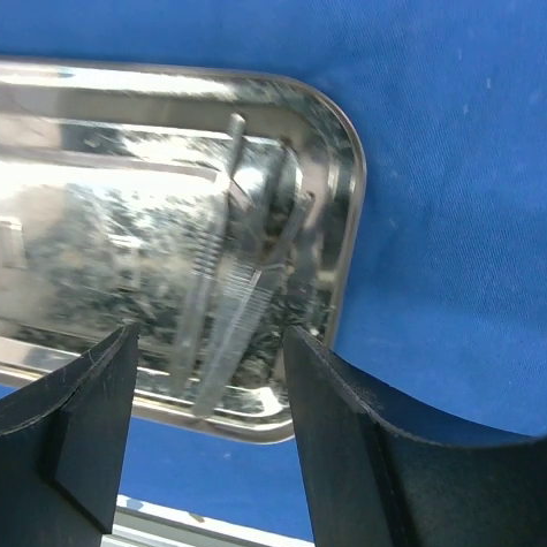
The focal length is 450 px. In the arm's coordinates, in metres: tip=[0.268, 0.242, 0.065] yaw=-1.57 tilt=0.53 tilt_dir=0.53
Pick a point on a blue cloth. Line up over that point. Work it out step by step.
Blue cloth: at (454, 91)
Where the gripper would land: (243, 281)
Offset right in the image: about 0.067 m
Offset up in the image: about 0.075 m
Image right, in the arm's axes = (cos(yaw), sin(yaw)) = (cos(-1.57), sin(-1.57)) = (0.001, -1.000)
Image up, in the arm's axes = (-sin(yaw), cos(yaw)) = (1.000, 0.001)
Move = offset right * image right + offset up * image up = 0.067 * (0.001, -1.000) + 0.075 * (1.000, 0.001) = (0.075, -0.067) m
Target = tip + move = (0.268, 0.242) + (0.075, -0.067) = (0.343, 0.175) m
Distance to move = sqrt(0.075^2 + (-0.067)^2) = 0.101 m
Lined up before moving (within 0.02 m)? 0.101 >= 0.02, so no
